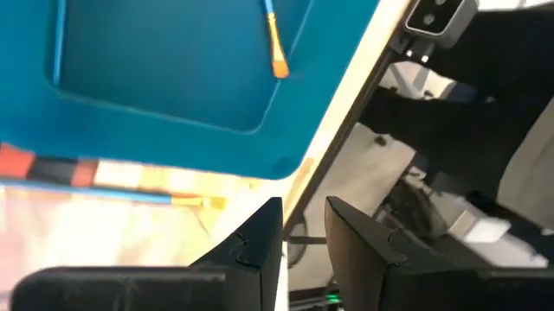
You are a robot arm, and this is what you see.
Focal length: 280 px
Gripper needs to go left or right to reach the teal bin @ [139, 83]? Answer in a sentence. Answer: I'd say left.
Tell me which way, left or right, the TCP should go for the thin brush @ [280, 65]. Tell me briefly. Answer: Confirmed: left.
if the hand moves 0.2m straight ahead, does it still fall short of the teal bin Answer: no
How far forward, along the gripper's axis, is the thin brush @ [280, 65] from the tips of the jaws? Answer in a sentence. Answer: I'd say 0.159m.
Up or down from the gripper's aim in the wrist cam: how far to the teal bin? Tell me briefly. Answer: Estimate: 0.037m up.
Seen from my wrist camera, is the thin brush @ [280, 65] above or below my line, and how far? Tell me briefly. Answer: Roughly 0.048m up.
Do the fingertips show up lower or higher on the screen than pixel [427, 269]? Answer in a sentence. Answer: In the shot, the fingertips appear higher than pixel [427, 269].
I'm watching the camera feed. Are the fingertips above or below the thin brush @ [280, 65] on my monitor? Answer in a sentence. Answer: In the picture, the fingertips are below the thin brush @ [280, 65].
